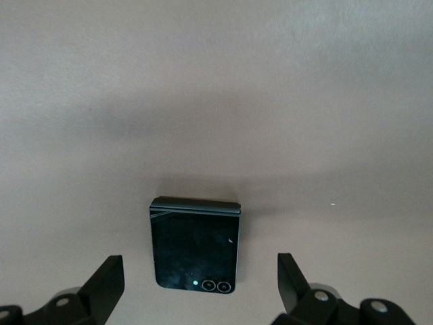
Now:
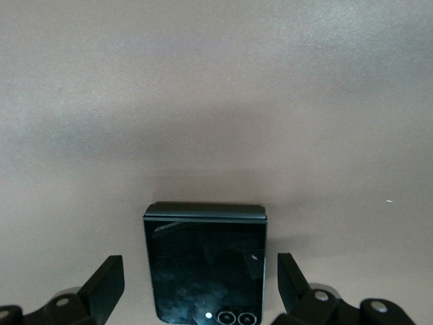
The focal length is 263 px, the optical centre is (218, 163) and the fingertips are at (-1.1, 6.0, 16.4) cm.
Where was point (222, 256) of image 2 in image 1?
[206, 239]
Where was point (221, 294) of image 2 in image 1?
[205, 267]
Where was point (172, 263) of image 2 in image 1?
[169, 242]
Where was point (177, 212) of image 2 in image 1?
[175, 205]
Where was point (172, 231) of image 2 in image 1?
[171, 219]
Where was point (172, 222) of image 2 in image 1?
[171, 212]
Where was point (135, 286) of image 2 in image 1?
[140, 259]
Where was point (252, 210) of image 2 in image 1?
[230, 206]
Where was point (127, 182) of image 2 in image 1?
[137, 180]
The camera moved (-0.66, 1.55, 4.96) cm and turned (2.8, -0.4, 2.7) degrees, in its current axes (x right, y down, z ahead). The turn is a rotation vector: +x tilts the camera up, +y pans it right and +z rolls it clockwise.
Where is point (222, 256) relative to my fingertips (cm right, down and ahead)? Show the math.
Match in image 1: (206, 239)
Lens distortion: small
With the camera's turn undone = (206, 239) rotated by (-2.8, 0.4, -2.7) degrees = (212, 254)
Parallax in x = 212 - 222 = -10 px
Pixels from centre = 212 - 218 = -6 px
Depth = (focal length × move right - pixels from centre × move ahead) / parallax = (263 × (-0.66) - (-6) × 4.96) / (-10) = (-173.58 - (-29.76)) / (-10) = -143.82 / (-10) = 14.4 cm
Right of the camera = (x - centre x) × depth / focal length = (222 - 218) × 14.4 / 263 = 0.2 cm
Down from the camera = (y - centre y) × depth / focal length = (256 - 163) × 14.4 / 263 = 5.1 cm
Offset = (right, down, depth) - fingertips = (0.2, 5.1, 14.4) - (-1.1, 6.0, 16.4) = (1.3, -0.9, -2.0) cm
Would closing now pinch that exact spot? maybe
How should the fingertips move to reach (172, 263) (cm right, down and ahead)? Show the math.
Match in image 1: (169, 242)
Lens distortion: small
With the camera's turn undone = (169, 242) rotated by (-2.8, 0.4, -2.7) degrees = (174, 258)
Parallax in y = 258 - 263 = -5 px, too small to triangulate
Depth by eye ≈ 15.5 cm
Right of the camera = (x - centre x) × depth / focal length = (172 - 218) × 15.5 / 263 = -2.7 cm
Down from the camera = (y - centre y) × depth / focal length = (263 - 163) × 15.5 / 263 = 5.9 cm
Offset = (right, down, depth) - fingertips = (-2.7, 5.9, 15.5) - (-1.1, 6.0, 16.4) = (-1.6, -0.1, -0.9) cm
Would closing now pinch that exact spot? yes
